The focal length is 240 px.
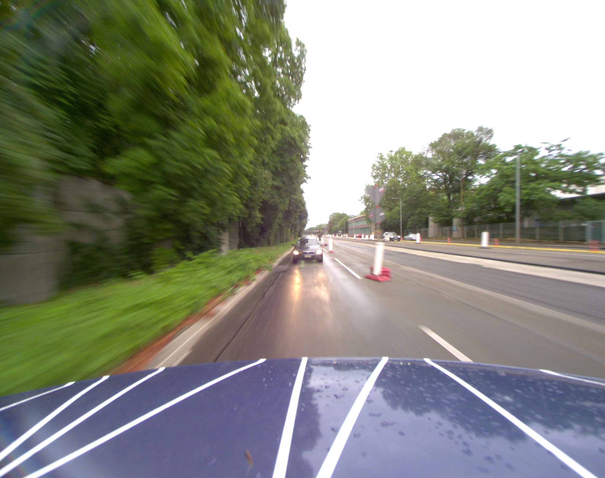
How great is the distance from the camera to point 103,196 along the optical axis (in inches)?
415

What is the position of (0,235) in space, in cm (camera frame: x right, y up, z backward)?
(-578, 7, -462)

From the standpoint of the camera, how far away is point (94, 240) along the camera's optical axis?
1020cm

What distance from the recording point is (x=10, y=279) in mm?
6504

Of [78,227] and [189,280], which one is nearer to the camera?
[189,280]

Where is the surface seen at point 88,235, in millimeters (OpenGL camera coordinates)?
(-8906, 146, -10033)

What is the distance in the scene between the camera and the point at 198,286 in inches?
218

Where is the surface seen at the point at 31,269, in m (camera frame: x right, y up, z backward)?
(-7.55, -0.87, -6.73)

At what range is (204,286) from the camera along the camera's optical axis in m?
5.33

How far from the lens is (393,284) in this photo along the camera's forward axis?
797 cm

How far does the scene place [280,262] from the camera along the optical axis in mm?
14889

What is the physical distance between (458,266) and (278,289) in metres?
9.03

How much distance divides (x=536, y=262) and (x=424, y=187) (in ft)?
181

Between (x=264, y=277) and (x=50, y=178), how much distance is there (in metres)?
6.39

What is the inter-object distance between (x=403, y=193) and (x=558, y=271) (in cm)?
6453

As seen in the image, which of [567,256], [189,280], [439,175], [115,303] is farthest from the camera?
[439,175]

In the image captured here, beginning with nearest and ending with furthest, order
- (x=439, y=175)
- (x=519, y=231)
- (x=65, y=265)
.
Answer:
(x=65, y=265) < (x=519, y=231) < (x=439, y=175)

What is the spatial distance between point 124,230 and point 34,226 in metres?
7.72

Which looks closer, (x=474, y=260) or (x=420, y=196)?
(x=474, y=260)

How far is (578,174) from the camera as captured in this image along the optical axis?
26.6 m

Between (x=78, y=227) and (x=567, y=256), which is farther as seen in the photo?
(x=567, y=256)

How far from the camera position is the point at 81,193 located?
32.3 feet

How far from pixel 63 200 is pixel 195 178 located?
5.60m
